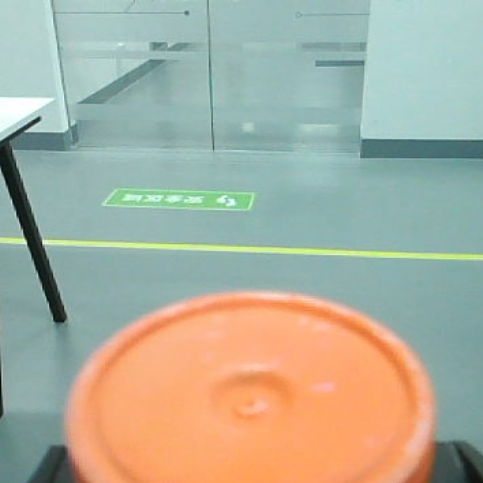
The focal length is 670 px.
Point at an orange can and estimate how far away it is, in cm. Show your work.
Location: (251, 430)
Edges: (75, 473), (429, 473)
Span in the image = 429 - 75 = 354 px
Actual span ≈ 3.9 cm
Depth = focal length × actual span / span in the image = 670 × 3.9 / 354 = 7.4 cm
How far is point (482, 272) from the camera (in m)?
2.51
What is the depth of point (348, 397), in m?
0.08
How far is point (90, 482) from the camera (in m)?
0.07
